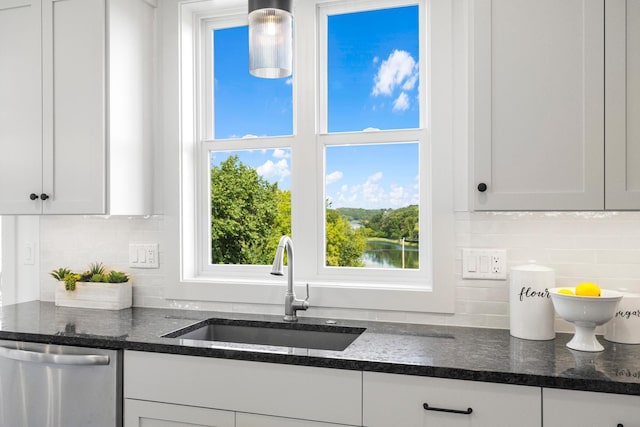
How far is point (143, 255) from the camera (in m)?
2.662
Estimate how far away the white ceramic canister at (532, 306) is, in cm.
195.2
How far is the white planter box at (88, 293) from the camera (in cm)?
259.6
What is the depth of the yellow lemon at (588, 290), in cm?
177.0
